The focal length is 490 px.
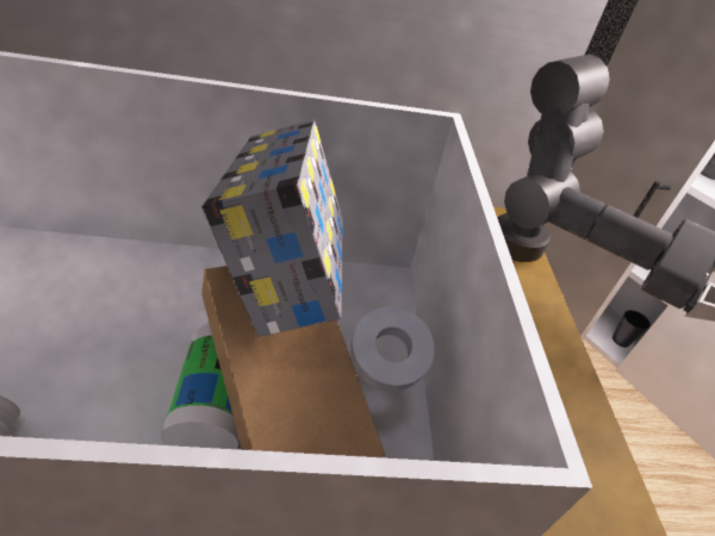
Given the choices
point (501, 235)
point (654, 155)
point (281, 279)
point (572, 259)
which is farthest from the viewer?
point (572, 259)

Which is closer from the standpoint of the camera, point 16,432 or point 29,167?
point 16,432

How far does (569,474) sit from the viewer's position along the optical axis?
9.14 inches

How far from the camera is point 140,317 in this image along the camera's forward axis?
21.23 inches

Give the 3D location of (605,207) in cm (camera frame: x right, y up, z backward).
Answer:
(28.8, 7.0, -56.6)

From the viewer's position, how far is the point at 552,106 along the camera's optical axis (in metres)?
0.583

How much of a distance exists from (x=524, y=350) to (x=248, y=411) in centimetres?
20.8

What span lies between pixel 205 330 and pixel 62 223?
289 mm

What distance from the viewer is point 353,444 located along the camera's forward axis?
384 mm

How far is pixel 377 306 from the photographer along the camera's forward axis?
0.600 m

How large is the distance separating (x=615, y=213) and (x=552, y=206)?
69 mm

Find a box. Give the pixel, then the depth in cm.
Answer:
[280,230], 31.5 cm

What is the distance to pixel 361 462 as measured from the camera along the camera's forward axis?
0.223 m

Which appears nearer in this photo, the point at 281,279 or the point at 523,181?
the point at 281,279

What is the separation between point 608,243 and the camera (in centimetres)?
56.2

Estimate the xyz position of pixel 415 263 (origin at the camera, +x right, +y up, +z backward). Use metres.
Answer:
(0.075, 0.005, -0.634)

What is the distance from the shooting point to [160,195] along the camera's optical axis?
584mm

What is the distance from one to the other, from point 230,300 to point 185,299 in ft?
0.597
